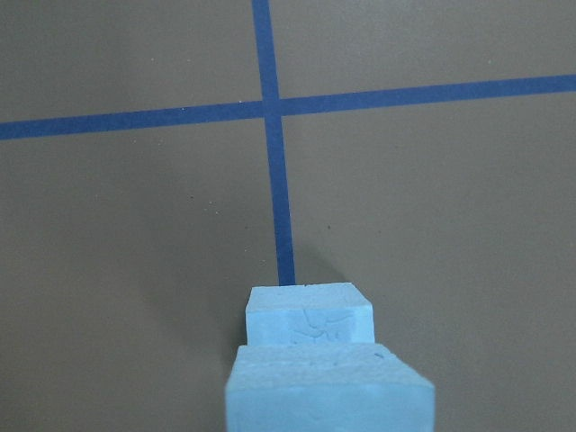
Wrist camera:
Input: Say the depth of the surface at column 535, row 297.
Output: 248 millimetres.
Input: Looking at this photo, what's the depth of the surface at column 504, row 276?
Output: 247 millimetres.
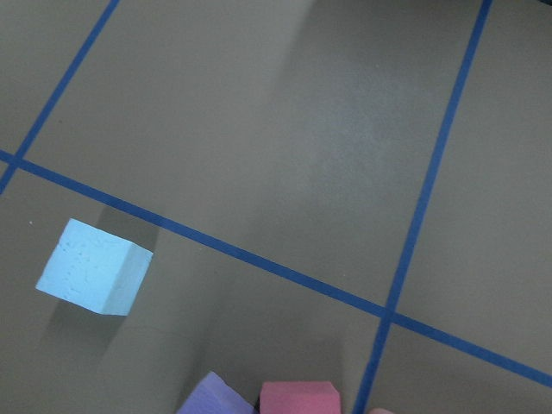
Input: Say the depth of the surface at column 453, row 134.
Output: 413 millimetres.
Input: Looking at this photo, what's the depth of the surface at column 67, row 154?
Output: 408 millimetres.
